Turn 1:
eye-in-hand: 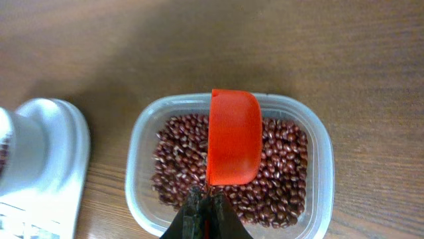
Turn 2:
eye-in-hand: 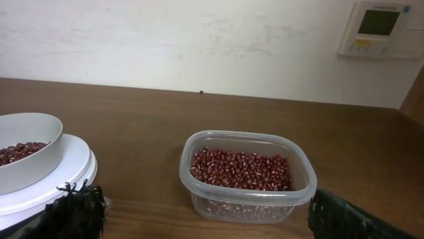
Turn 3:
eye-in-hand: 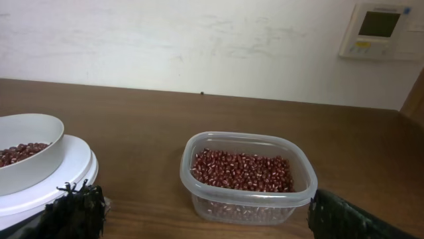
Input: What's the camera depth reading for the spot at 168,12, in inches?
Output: Its depth is about 21.0 inches.
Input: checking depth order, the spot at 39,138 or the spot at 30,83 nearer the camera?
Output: The spot at 39,138 is in front.
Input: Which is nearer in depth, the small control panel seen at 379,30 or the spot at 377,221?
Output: The spot at 377,221, it seems.
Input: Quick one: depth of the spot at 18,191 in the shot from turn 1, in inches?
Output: Somewhere near 10.4 inches.
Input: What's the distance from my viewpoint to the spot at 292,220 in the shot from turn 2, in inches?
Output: 11.1 inches, roughly.
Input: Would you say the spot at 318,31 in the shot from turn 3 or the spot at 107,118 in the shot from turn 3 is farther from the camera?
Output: The spot at 318,31 in the shot from turn 3, I'd say.
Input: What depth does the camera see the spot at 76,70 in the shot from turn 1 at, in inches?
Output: Roughly 14.1 inches from the viewpoint.
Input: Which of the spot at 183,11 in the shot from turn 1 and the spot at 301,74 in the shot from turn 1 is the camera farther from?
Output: It's the spot at 183,11 in the shot from turn 1.
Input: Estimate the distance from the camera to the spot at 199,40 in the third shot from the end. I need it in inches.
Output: About 11.2 inches.
